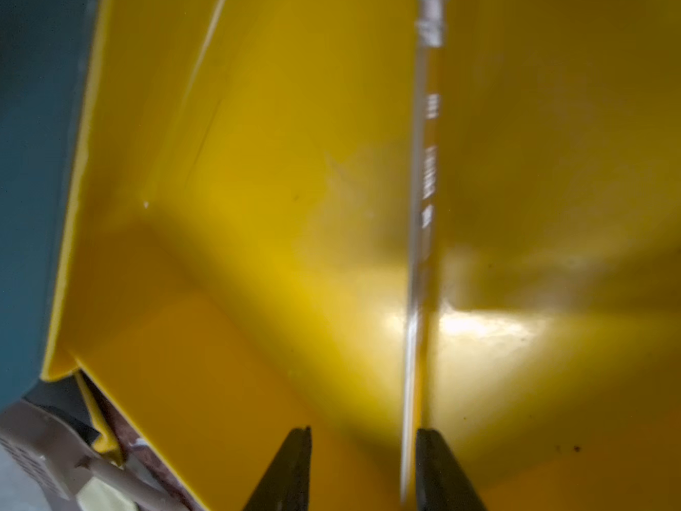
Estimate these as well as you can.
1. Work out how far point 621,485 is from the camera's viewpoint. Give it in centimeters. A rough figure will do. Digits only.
9
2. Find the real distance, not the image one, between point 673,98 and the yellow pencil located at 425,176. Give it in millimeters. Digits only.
61
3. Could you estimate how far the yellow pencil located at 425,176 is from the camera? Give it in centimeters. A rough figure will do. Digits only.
11
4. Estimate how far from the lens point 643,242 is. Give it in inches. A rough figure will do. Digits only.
3
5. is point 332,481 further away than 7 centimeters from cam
yes
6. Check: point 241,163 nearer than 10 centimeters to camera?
no
